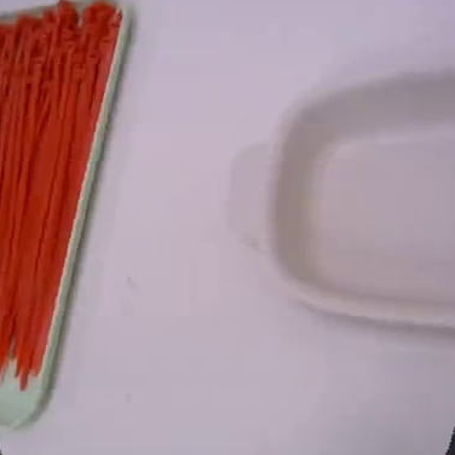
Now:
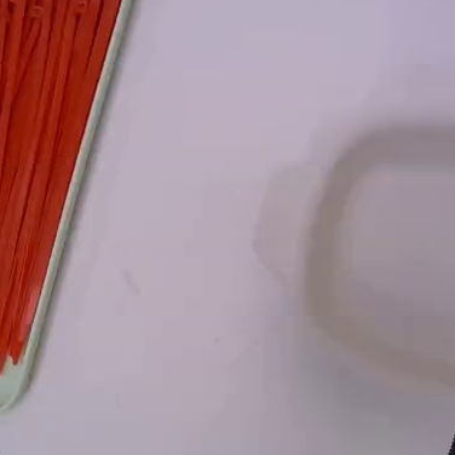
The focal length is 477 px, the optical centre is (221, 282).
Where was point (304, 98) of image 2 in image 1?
[263, 106]
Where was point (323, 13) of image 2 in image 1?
[270, 41]
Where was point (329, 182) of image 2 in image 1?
[281, 152]
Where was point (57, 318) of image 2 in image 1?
[71, 330]
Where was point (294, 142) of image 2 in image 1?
[259, 142]
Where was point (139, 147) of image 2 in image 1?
[132, 173]
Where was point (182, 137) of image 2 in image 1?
[166, 158]
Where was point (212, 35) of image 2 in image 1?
[184, 77]
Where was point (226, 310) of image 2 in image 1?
[217, 294]
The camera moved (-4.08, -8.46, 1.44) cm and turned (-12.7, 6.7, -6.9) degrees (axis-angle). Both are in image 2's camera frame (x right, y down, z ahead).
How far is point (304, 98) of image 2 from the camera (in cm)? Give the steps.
Same point in image 1: (263, 106)
Lens distortion: small
Without the rotation = (263, 106) rotated by (12.7, -6.7, 6.9) degrees = (239, -21)
Shift in y = -21 - 98 = -119 px
Pixels from centre = -21 - 282 = -303 px
Depth = (focal length * move down - pixels from centre * move ahead) / shift = (477 * (-8.46) - (-303) * 1.44) / (-119) = (-4035.42 - (-436.32)) / (-119) = -3599.1 / (-119) = 30.2 cm
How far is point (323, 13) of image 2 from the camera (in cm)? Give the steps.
Same point in image 1: (270, 41)
Lens distortion: small
Without the rotation = (270, 41) rotated by (12.7, -6.7, 6.9) degrees = (257, -102)
Shift in y = -102 - 13 = -115 px
Pixels from centre = -102 - 282 = -384 px
Depth = (focal length * move down - pixels from centre * move ahead) / shift = (477 * (-8.46) - (-384) * 1.44) / (-115) = (-4035.42 - (-552.96)) / (-115) = -3482.46 / (-115) = 30.3 cm
